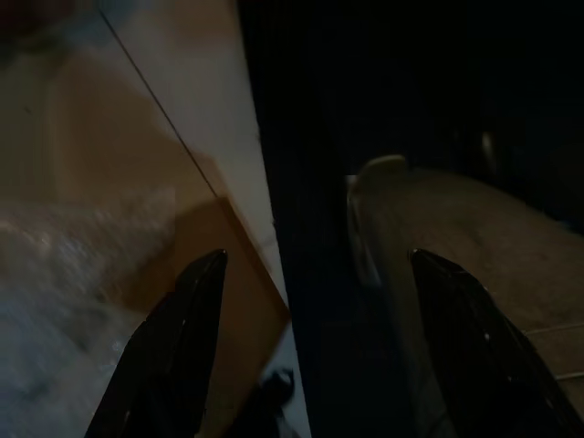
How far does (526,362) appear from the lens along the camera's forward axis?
0.07 meters

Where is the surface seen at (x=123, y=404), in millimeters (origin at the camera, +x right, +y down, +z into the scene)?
(-29, 32, 62)

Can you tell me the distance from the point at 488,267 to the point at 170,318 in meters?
0.10

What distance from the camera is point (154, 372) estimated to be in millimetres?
67

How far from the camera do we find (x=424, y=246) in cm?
13.5

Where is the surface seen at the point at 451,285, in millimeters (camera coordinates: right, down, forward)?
(38, 16, 89)

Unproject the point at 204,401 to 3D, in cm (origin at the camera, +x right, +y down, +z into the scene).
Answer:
(-2.2, 4.4, 8.8)

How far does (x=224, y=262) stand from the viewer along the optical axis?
11.0 cm

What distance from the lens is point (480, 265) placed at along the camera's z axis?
0.393 ft

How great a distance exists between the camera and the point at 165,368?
0.07 m

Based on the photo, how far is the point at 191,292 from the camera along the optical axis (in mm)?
86

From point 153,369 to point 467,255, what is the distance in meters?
0.10

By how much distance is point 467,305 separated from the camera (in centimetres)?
8.2

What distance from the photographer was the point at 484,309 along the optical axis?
0.08 m
